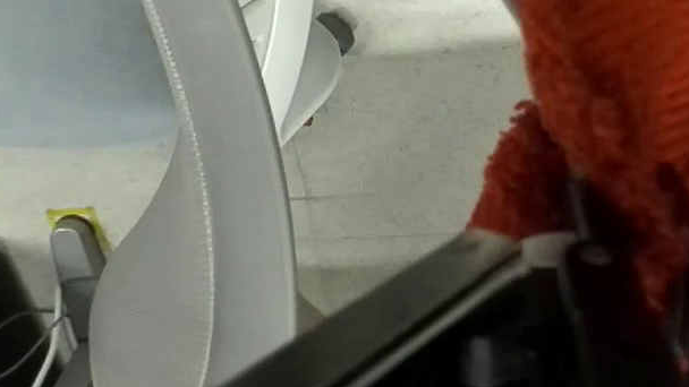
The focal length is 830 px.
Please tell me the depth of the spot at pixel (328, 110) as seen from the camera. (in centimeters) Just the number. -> 126.5
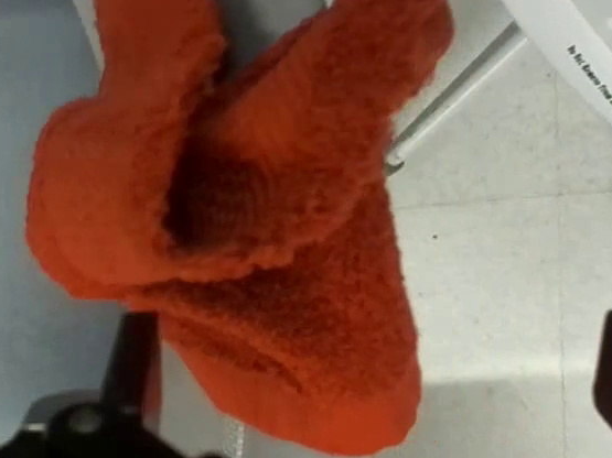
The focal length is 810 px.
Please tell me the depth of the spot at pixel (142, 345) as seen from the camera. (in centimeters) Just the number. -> 13.4
